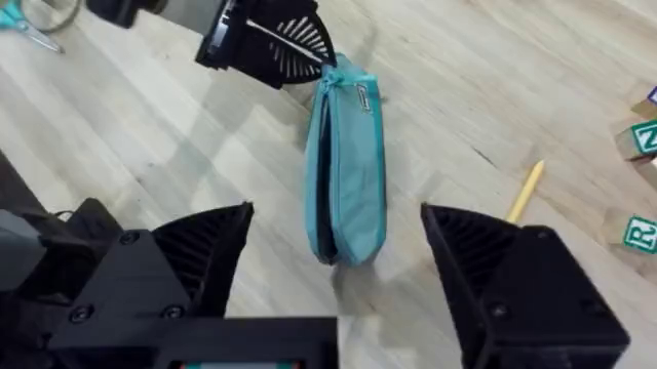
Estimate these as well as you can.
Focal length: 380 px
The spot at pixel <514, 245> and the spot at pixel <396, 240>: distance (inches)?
11.8 in.
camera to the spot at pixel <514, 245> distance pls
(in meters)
0.134 m.
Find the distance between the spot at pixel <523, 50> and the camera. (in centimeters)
43.7 cm.
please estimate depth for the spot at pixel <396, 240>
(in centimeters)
43.1 cm.
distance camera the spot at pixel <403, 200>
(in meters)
0.437 m.
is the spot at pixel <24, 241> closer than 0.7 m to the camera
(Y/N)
Y.
